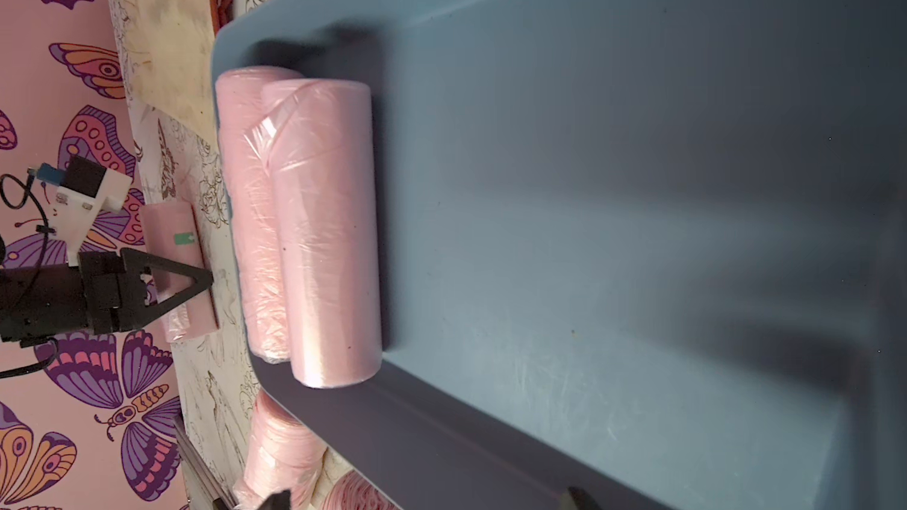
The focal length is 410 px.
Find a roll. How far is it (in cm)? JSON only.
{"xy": [241, 83], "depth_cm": 19.0}
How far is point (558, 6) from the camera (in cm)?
12.1
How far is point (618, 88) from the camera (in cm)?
11.4
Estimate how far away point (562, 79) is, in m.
0.125
